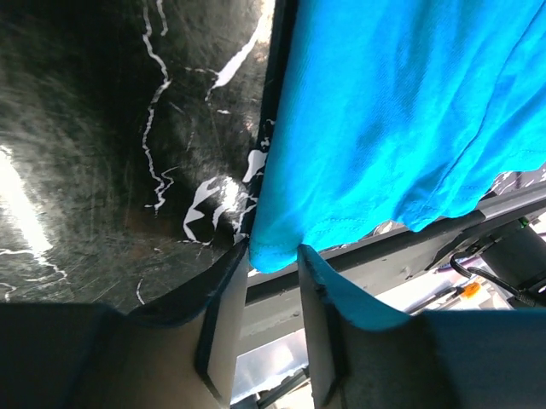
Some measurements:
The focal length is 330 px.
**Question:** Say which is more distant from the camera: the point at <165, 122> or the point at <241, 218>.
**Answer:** The point at <241, 218>

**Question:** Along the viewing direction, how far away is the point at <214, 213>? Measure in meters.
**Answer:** About 0.120 m

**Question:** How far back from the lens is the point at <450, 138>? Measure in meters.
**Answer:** About 0.136 m

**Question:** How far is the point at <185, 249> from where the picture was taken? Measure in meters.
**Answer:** About 0.131 m

